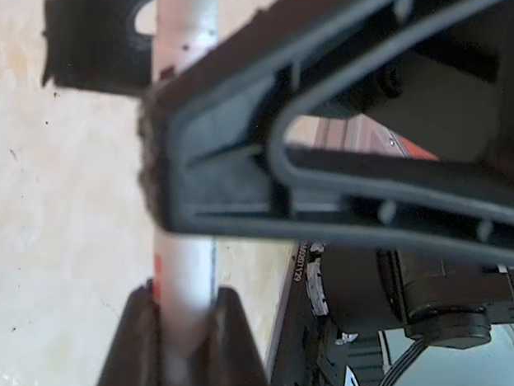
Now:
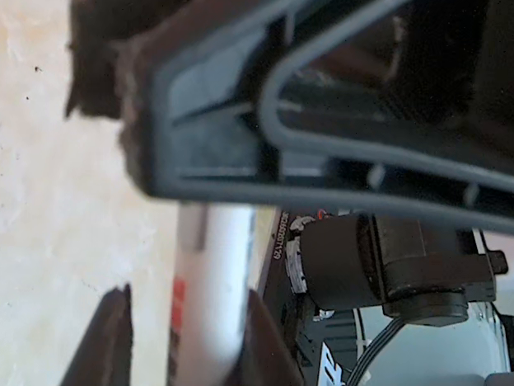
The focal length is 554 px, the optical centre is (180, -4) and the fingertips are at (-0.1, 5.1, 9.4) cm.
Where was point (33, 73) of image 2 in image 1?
[52, 99]
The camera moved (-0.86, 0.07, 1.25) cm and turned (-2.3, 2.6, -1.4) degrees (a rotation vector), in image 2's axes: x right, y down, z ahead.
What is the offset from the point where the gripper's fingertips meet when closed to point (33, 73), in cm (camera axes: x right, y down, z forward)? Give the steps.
Same point in image 1: (52, 99)
Lens distortion: small
Corrected for the turn = (52, 99) rotated by (2.3, -2.6, 1.4) degrees = (24, 74)
Disparity in x = 24 - 33 = -9 px, too small to triangulate
Estimated depth ~ 31.0 cm
Right of the camera ~ -8.2 cm
Down from the camera ~ 4.1 cm
From the fingertips = (right, down, depth) - fingertips = (-8.2, 4.1, 31.0) - (-0.1, 5.1, 9.4) = (-8.1, -1.0, 21.6) cm
Between the fingers? no
